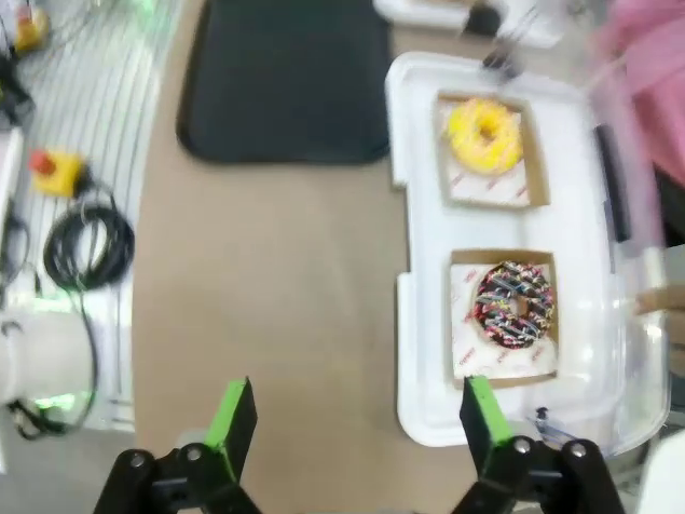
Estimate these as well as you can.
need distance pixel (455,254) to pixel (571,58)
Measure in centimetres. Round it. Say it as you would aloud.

Thirty-two centimetres.

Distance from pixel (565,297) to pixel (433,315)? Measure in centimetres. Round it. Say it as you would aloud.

Fourteen centimetres.

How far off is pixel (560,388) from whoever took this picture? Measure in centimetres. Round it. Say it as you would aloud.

Thirty-three centimetres.

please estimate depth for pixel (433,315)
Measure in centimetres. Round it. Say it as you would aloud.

Thirty-six centimetres.

